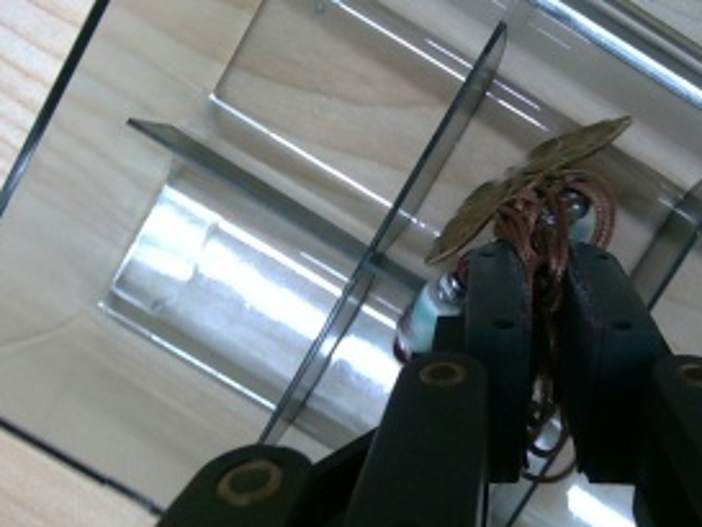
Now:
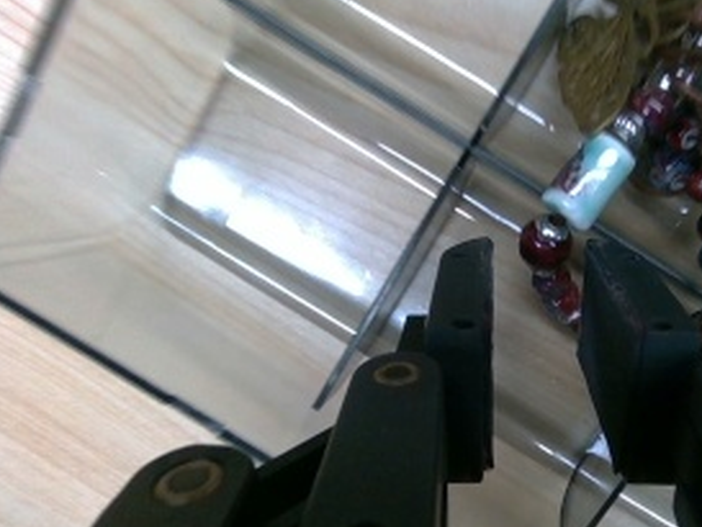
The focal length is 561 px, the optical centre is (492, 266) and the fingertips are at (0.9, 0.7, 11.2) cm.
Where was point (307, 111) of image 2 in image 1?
[234, 220]
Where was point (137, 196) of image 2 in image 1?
[88, 292]
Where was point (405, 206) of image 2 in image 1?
[318, 300]
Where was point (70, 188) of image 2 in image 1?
[31, 290]
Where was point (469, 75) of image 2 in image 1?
[370, 193]
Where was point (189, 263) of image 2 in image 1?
[132, 348]
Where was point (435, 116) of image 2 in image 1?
[342, 227]
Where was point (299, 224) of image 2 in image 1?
[228, 314]
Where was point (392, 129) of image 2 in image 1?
[306, 236]
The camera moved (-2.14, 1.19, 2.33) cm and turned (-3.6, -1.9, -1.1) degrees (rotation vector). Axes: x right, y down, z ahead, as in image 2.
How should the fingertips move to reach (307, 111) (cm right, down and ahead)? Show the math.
Match in image 1: (234, 220)
Lens distortion: small
Corrected for the turn = (234, 220) rotated by (3.6, 1.9, 1.1) degrees = (256, 180)
Parallax in y = 180 - 111 = 69 px
Pixels from centre = 180 - 266 = -86 px
Depth = (focal length × move down - pixels from centre × move ahead) / parallax = (561 × 1.19 - (-86) × 2.33) / 69 = (667.59 - (-200.38)) / 69 = 867.97 / 69 = 12.6 cm
Right of the camera = (x - centre x) × depth / focal length = (307 - 492) × 12.6 / 561 = -4.2 cm
Down from the camera = (y - centre y) × depth / focal length = (111 - 266) × 12.6 / 561 = -3.5 cm
Offset = (right, down, depth) - fingertips = (-4.2, -3.5, 12.6) - (0.9, 0.7, 11.2) = (-5.1, -4.2, 1.4) cm
Would closing now pinch that exact spot? no
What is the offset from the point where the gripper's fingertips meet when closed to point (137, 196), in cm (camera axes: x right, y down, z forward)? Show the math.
Match in image 1: (88, 292)
Lens distortion: small
Corrected for the turn = (88, 292) rotated by (3.6, 1.9, 1.1) degrees = (116, 249)
Parallax in y = 249 - 196 = 53 px
Pixels from centre = 249 - 266 = -17 px
Depth = (focal length × move down - pixels from centre × move ahead) / parallax = (561 × 1.19 - (-17) × 2.33) / 53 = (667.59 - (-39.61)) / 53 = 707.2 / 53 = 13.3 cm
Right of the camera = (x - centre x) × depth / focal length = (137 - 492) × 13.3 / 561 = -8.4 cm
Down from the camera = (y - centre y) × depth / focal length = (196 - 266) × 13.3 / 561 = -1.7 cm
Offset = (right, down, depth) - fingertips = (-8.4, -1.7, 13.3) - (0.9, 0.7, 11.2) = (-9.3, -2.4, 2.1) cm
Would closing now pinch that exact spot? no
